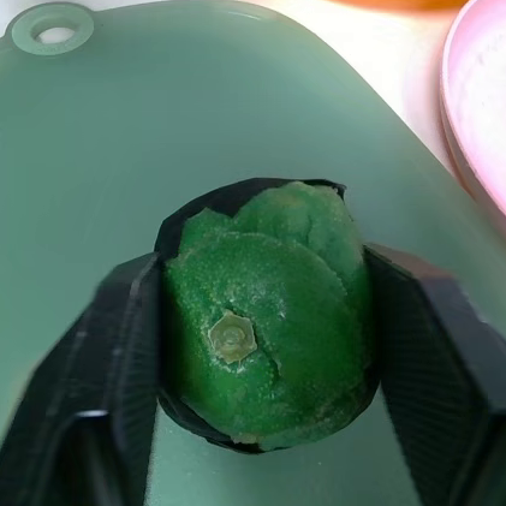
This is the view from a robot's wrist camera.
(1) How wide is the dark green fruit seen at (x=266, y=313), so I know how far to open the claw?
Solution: Just about 1.5 inches.
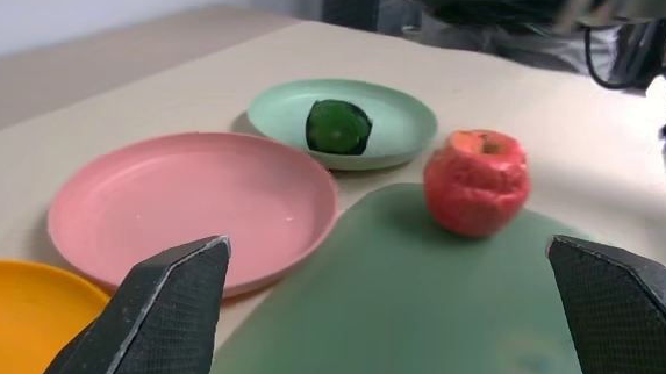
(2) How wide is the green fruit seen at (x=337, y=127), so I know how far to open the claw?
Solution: Just about 2.2 inches.
